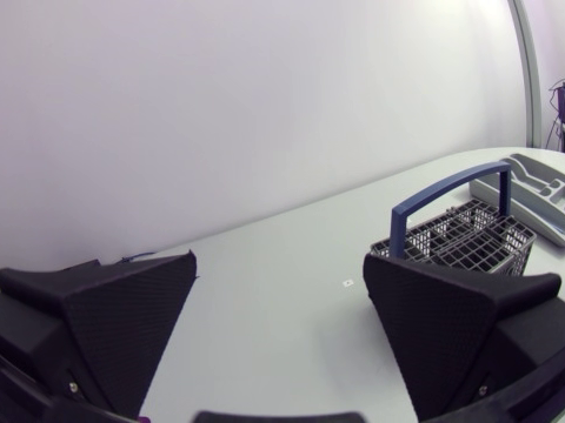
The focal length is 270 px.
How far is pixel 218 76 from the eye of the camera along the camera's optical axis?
62.4cm

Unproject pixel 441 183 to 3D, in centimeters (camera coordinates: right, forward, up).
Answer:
(17.8, 25.8, 2.8)

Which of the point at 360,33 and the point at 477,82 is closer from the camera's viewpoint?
the point at 360,33

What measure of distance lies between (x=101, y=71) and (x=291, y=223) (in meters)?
0.696

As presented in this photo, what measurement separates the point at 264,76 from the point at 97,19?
1.773 feet

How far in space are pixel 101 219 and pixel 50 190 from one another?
0.221 meters

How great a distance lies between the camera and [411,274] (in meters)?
0.073

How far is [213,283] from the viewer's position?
1.882 ft

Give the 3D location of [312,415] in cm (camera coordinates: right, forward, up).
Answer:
(3.9, 26.5, -26.1)

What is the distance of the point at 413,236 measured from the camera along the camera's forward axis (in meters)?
0.349

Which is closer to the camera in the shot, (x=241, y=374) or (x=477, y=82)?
(x=241, y=374)

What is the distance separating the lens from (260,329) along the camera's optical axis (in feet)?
1.398

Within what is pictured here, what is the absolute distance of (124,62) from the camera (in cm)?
54.5

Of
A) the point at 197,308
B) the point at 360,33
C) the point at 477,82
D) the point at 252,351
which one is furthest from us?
the point at 477,82

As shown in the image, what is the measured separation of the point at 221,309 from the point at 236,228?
0.331 meters

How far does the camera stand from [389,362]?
0.304 metres

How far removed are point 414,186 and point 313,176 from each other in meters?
0.311

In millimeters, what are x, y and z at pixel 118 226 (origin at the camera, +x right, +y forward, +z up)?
(-514, 724, -55)

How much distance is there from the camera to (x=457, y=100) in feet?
2.620

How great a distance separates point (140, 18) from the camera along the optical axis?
0.502 metres

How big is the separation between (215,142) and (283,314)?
1.577 ft

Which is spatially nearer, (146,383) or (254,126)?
(146,383)

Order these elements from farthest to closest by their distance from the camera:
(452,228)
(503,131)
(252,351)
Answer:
1. (503,131)
2. (252,351)
3. (452,228)
